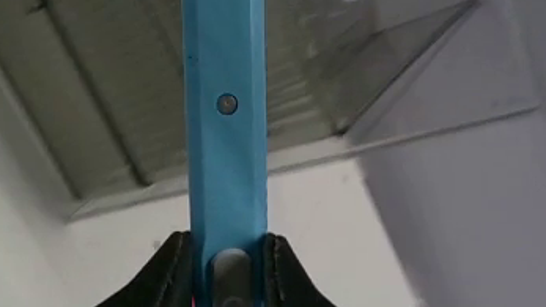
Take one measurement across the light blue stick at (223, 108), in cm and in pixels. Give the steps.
Physical size ~ 1.8 cm
Edge pixels: (187, 109), (267, 107)
Size in the image = sqrt((267 - 187)**2 + (109 - 107)**2) = 80 px
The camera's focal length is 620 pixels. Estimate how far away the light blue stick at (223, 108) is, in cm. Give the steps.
Distance = focal length * physical size / size in the image = 620 * 1.8 / 80 = 13.9 cm
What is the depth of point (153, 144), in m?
0.245
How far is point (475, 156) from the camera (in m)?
0.487
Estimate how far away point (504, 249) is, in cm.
51.5
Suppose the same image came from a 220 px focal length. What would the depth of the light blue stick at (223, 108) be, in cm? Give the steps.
Distance = focal length * physical size / size in the image = 220 * 1.8 / 80 = 5.0 cm
